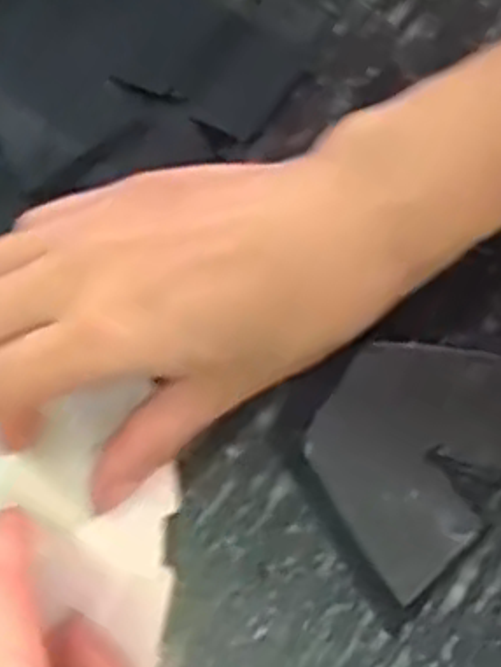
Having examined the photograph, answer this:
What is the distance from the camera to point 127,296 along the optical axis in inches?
10.91

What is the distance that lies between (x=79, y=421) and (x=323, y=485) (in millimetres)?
80

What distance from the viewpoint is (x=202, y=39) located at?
0.377 metres

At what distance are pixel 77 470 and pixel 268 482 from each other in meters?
0.061

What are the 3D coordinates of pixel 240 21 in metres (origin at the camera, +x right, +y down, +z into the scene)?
(-0.003, -0.114, 0.382)

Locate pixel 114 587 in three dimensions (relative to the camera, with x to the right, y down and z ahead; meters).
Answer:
(-0.041, 0.078, 0.331)

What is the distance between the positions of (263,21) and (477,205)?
13.7 cm

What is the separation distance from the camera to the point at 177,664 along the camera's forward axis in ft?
1.063

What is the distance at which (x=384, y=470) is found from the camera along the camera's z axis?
1.091 feet

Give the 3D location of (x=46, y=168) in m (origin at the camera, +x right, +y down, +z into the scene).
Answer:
(-0.069, -0.056, 0.361)

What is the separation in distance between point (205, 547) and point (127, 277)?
0.329ft

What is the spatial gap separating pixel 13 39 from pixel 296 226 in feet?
0.530

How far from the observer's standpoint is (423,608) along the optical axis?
0.323m

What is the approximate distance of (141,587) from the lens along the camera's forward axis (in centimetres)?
33.1

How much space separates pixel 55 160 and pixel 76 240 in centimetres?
7.8

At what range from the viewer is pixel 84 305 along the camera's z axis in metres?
0.280

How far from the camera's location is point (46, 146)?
14.33 inches

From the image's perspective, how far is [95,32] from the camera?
375mm
